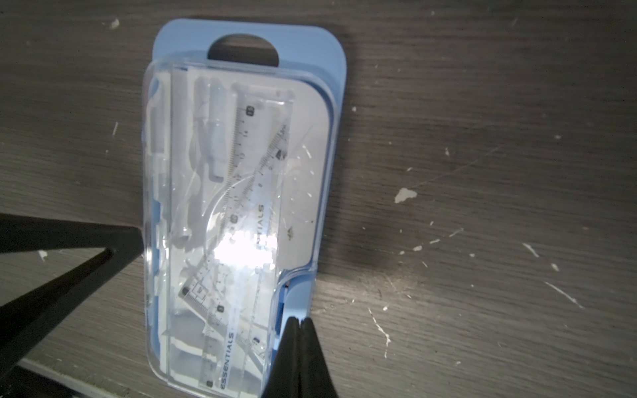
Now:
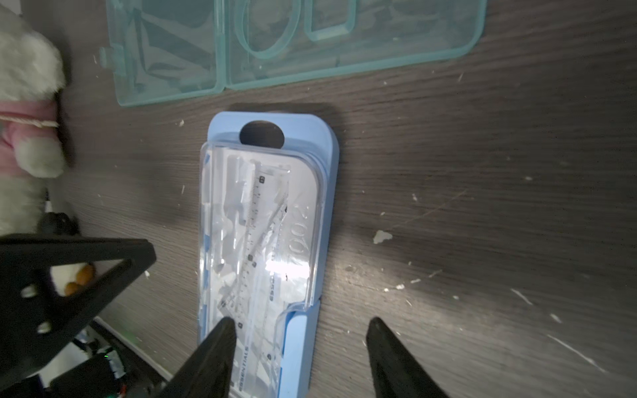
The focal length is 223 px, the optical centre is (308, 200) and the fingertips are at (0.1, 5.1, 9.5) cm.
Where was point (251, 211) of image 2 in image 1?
[235, 155]
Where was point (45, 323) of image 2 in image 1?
out of view
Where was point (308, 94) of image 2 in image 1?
[331, 11]
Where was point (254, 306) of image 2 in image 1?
[235, 283]
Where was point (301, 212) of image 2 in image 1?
[307, 154]
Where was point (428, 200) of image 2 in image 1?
[460, 155]
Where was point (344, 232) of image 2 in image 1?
[361, 190]
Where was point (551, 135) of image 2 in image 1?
[585, 95]
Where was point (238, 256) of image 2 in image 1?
[208, 224]
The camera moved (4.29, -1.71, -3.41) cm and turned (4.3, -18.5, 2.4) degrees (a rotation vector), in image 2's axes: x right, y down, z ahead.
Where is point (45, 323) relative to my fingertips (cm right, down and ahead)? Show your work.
Match in image 1: out of view, so can't triangulate
Depth ≈ 12.8 cm
Right of the camera ≈ -15.2 cm
Down from the camera ≈ 6.6 cm
From the fingertips = (right, down, depth) − fingertips = (-15.2, 6.6, 12.8) − (0.1, 5.1, 9.5) = (-15.3, 1.5, 3.3) cm
Between the fingers? no
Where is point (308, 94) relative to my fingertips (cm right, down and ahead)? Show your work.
Match in image 1: (331, 11)
Lens distortion: small
With the camera's turn undone = (331, 11) rotated by (-4.3, 18.5, -2.4) degrees = (397, 22)
Shift in x = 397 − 308 = 89 px
Pixels from centre = 397 − 308 = 89 px
Depth = (focal length × move right − pixels from centre × move ahead) / shift = (223 × 4.29 − 89 × (-3.41)) / 89 = (956.67 − (-303.49)) / 89 = 1260.16 / 89 = 14.2 cm
Right of the camera ≈ 0.0 cm
Down from the camera ≈ -6.3 cm
From the fingertips = (right, down, depth) − fingertips = (0.0, -6.3, 14.2) − (0.1, 5.1, 9.5) = (-0.1, -11.4, 4.7) cm
Between the fingers? no
